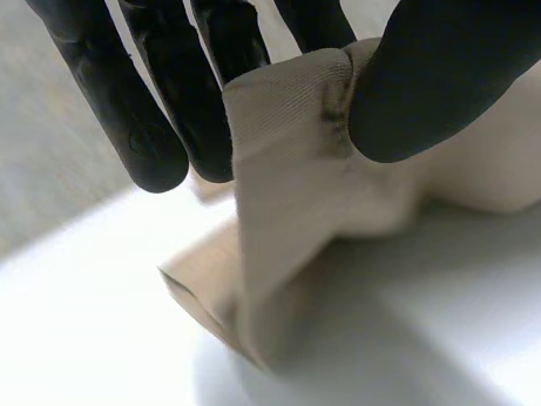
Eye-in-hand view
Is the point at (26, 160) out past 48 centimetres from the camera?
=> Yes.
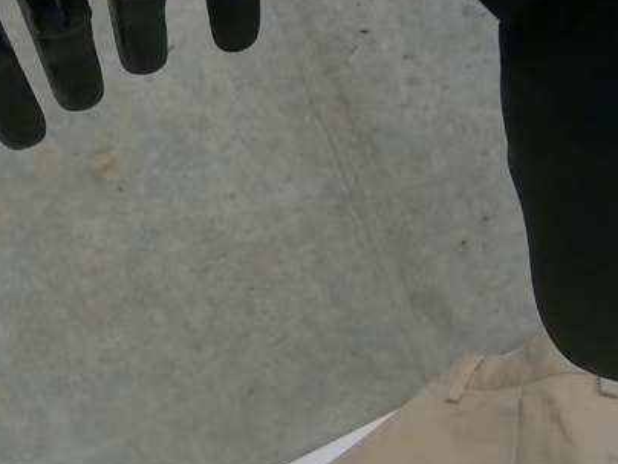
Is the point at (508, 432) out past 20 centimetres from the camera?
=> Yes.
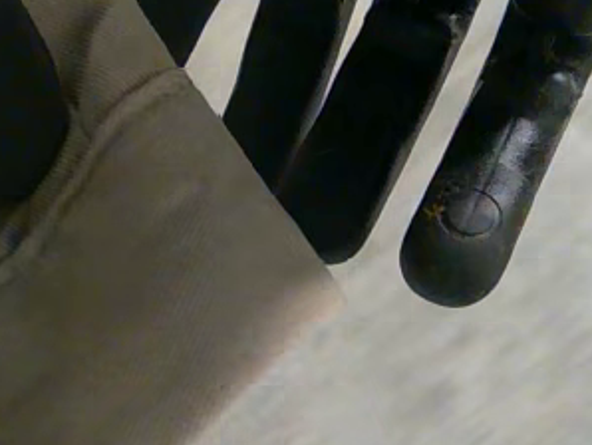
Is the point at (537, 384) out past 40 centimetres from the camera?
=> Yes.
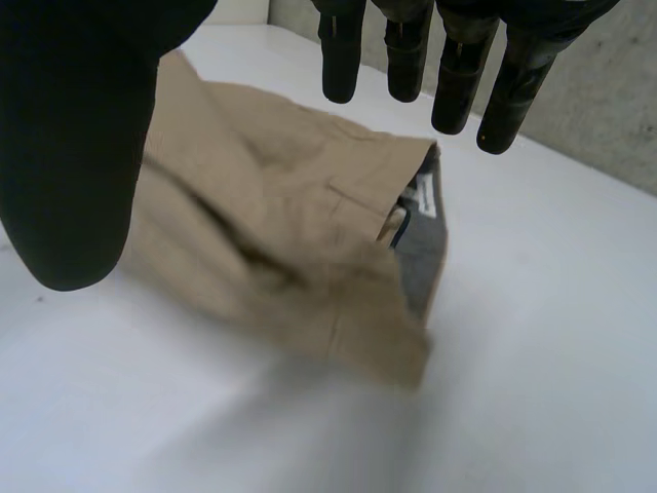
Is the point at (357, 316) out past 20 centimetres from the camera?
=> Yes.
